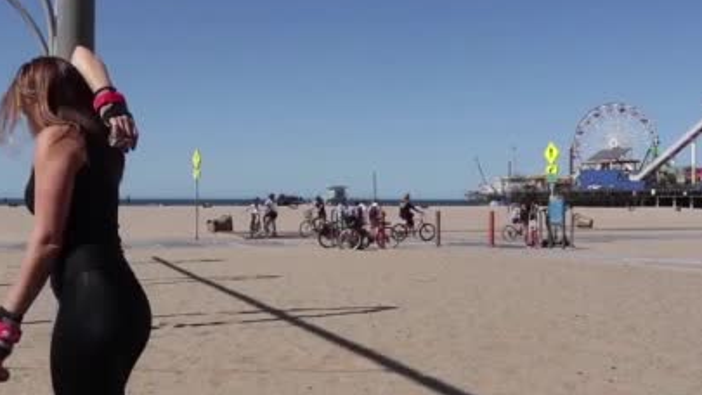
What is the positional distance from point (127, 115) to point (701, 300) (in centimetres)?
1097

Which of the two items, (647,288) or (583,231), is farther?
(583,231)

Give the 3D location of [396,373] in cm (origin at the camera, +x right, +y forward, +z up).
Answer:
(37, 661, -148)

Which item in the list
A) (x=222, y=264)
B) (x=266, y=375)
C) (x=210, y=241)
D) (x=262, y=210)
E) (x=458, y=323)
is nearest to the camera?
(x=266, y=375)

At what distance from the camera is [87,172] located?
2238 mm

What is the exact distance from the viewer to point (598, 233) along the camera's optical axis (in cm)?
3504

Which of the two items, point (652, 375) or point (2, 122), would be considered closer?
point (2, 122)

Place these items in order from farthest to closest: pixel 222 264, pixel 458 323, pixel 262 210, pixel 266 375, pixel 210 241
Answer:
pixel 262 210 > pixel 210 241 > pixel 222 264 > pixel 458 323 > pixel 266 375

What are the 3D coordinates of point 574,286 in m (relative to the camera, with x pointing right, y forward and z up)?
(3.71, 13.30, -1.49)

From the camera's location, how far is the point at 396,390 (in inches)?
237

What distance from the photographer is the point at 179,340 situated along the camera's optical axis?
803 centimetres

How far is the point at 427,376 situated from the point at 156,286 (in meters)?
7.36

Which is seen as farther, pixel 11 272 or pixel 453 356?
pixel 11 272

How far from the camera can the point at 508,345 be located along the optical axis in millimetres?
7888

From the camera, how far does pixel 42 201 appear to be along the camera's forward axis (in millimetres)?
2168

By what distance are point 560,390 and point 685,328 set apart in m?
3.68

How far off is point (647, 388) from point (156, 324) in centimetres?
534

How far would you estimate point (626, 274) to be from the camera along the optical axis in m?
15.5

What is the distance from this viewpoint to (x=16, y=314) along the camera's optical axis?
2269 millimetres

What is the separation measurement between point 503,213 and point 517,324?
5272 centimetres

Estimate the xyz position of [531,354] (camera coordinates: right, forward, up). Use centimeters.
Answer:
(169, 751, -148)

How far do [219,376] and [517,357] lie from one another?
277 centimetres

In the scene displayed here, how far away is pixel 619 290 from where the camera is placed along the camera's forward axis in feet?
42.0
